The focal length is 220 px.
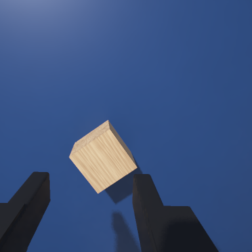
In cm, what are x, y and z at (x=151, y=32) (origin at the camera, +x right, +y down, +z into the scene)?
(3.0, -10.9, 25.6)

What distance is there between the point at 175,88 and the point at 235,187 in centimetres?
16.4

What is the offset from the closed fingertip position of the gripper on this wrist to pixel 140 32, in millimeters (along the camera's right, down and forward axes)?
(39, -150, 111)

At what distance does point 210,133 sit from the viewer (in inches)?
11.46

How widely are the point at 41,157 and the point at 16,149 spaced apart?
33mm

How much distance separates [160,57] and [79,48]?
0.10 meters

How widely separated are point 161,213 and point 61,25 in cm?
22.8

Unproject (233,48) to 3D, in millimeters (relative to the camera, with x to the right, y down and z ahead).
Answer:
(128, -93, 271)

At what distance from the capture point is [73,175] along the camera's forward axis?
283 mm

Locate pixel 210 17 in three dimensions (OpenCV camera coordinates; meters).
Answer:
(0.097, -0.125, 0.260)

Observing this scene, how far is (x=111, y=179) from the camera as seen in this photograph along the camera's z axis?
0.23m

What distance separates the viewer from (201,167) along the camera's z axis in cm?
30.0

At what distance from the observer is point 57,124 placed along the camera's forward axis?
0.27 meters

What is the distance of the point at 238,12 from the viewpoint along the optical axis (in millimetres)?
263

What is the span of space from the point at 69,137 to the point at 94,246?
16.4cm

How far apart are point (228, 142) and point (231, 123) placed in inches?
1.00

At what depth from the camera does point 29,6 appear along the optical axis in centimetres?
23.4

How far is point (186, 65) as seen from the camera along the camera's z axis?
269mm

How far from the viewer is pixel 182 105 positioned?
0.28 metres
